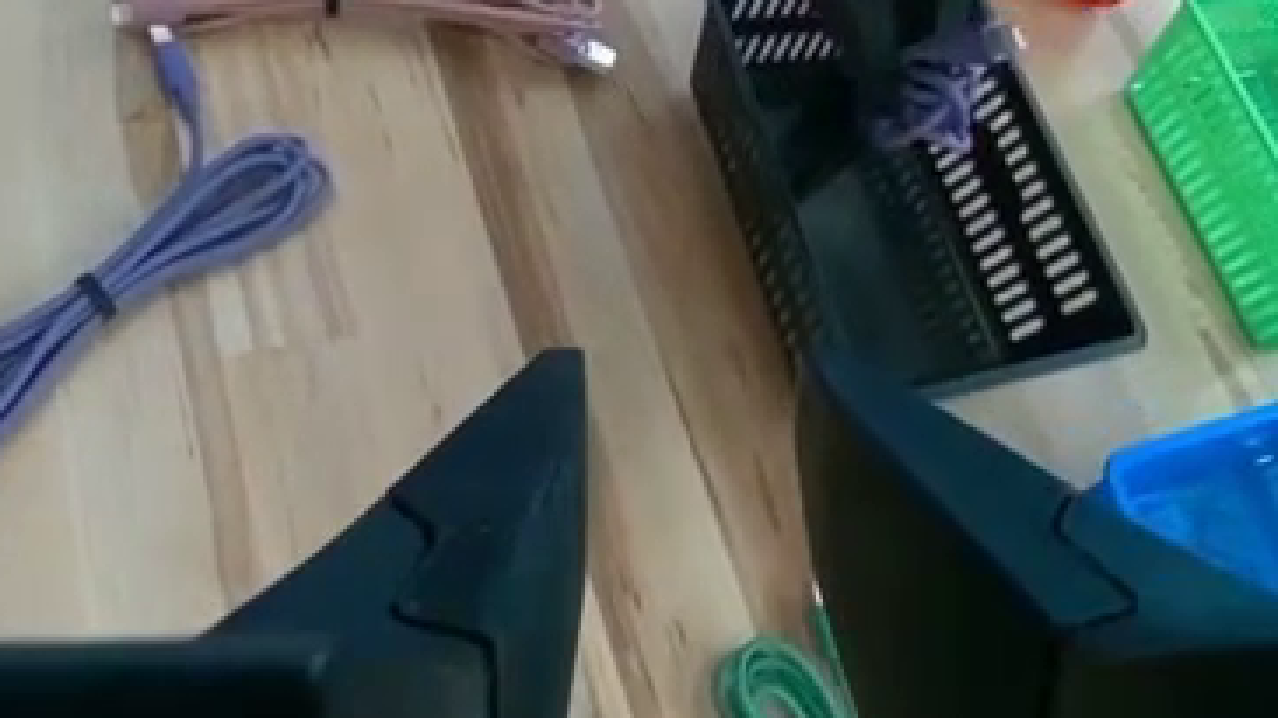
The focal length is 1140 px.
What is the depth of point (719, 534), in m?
0.349
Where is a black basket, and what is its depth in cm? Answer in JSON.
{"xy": [933, 264], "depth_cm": 41.9}
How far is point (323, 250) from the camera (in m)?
0.353
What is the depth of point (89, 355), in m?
0.317
